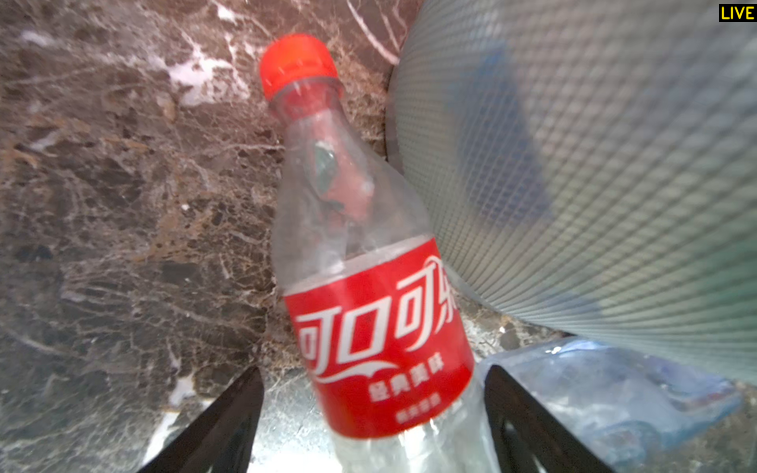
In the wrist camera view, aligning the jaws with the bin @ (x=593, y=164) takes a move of 6.1 centimetres to the right and 7.0 centimetres up.
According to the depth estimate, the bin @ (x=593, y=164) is 7.1 centimetres from the camera.
